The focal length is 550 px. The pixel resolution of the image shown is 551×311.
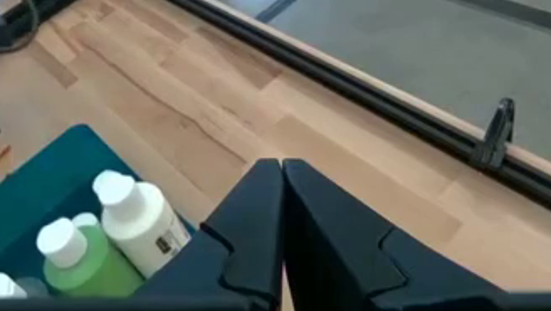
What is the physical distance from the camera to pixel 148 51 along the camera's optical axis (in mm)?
753

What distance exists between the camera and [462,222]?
0.487 metres

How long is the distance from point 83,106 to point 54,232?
0.383 meters

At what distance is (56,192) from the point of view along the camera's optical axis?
587mm

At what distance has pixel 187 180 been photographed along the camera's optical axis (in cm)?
58.8

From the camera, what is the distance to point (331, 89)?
24.30 inches

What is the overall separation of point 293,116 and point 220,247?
54.3cm

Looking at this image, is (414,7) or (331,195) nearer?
(331,195)

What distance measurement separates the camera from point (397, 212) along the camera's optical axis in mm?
508

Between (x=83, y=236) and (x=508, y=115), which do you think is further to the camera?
(x=508, y=115)

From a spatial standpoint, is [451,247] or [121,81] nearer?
[451,247]

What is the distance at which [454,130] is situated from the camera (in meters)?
0.532

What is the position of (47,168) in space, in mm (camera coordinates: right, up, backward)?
(-246, -14, -580)

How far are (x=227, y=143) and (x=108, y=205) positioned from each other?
241mm

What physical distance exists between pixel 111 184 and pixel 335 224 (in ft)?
1.069

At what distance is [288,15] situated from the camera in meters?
2.106

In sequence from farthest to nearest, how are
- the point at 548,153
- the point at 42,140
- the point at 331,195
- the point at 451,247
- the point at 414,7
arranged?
the point at 414,7 → the point at 548,153 → the point at 42,140 → the point at 451,247 → the point at 331,195

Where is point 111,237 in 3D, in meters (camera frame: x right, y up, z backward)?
(-0.118, -0.058, -0.392)

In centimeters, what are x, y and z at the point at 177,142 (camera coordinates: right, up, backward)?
(-11.4, 1.6, -62.8)

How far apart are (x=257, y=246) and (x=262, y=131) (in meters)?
0.536

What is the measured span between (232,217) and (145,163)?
55.9 cm

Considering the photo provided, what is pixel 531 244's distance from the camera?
0.462 meters

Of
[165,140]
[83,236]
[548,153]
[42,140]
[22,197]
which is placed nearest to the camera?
[83,236]
